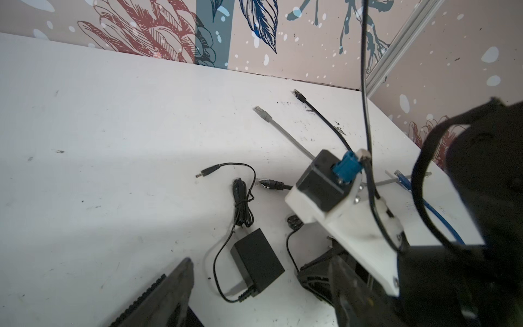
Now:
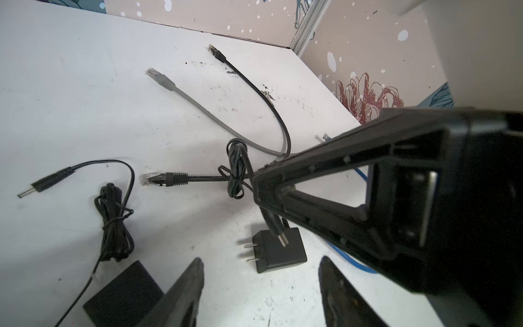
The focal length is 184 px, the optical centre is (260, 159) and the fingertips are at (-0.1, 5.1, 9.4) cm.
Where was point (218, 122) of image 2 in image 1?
[301, 148]
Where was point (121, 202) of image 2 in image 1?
[247, 191]
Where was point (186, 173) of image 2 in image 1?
[282, 182]
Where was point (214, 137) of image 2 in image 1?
[298, 159]
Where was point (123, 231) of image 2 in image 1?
[248, 209]
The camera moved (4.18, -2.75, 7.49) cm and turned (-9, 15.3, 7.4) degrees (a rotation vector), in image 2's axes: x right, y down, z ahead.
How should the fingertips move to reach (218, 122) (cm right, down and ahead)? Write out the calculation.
Match in image 1: (301, 148)
Lens distortion: small
With the camera's turn undone = (301, 148) rotated by (9, -15.3, -7.4) degrees = (248, 117)
Parallax in x = 248 − 218 = 30 px
Pixels from centre = 248 − 260 = -12 px
Depth = (focal length × move right − pixels from centre × move ahead) / parallax = (184 × 4.18 − (-12) × 7.49) / 30 = (769.12 − (-89.88)) / 30 = 859 / 30 = 28.6 cm
Right of the camera ≈ -6.4 cm
Down from the camera ≈ -5.4 cm
From the fingertips = (right, down, depth) − fingertips = (-6.4, -5.4, 28.6) − (-0.1, 5.1, 9.4) = (-6.3, -10.5, 19.2) cm
Would the fingertips close on that exact spot? no
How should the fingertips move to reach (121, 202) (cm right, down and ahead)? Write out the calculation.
Match in image 1: (247, 191)
Lens distortion: small
With the camera's turn undone = (247, 191) rotated by (9, -15.3, -7.4) degrees = (199, 167)
Parallax in x = 199 − 121 = 78 px
Pixels from centre = 199 − 260 = -61 px
Depth = (focal length × move right − pixels from centre × move ahead) / parallax = (184 × 4.18 − (-61) × 7.49) / 78 = (769.12 − (-456.89)) / 78 = 1226.01 / 78 = 15.7 cm
Right of the camera ≈ -11.8 cm
Down from the camera ≈ 3.5 cm
From the fingertips = (right, down, depth) − fingertips = (-11.8, 3.5, 15.7) − (-0.1, 5.1, 9.4) = (-11.7, -1.6, 6.3) cm
Would the fingertips close on that exact spot? no
